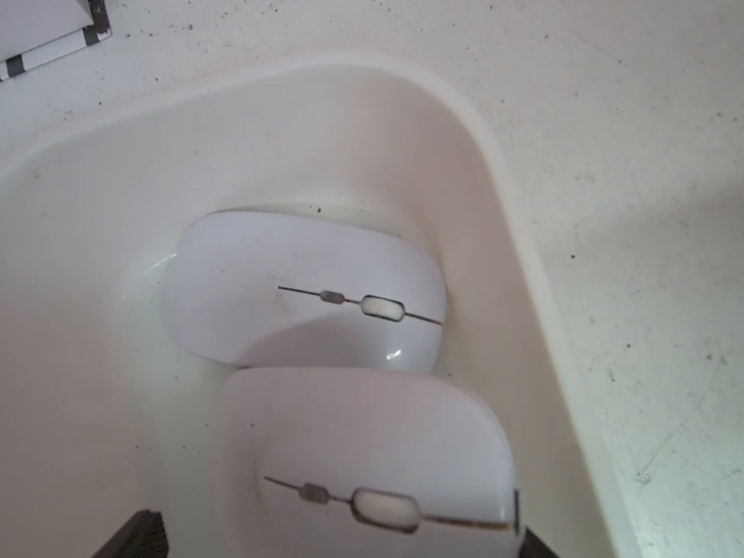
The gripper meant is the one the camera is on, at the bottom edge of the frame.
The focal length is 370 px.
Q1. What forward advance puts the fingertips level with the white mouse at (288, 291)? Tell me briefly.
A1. 2.5 inches.

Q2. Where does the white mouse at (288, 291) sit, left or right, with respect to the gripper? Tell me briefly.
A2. The white mouse at (288, 291)? left.

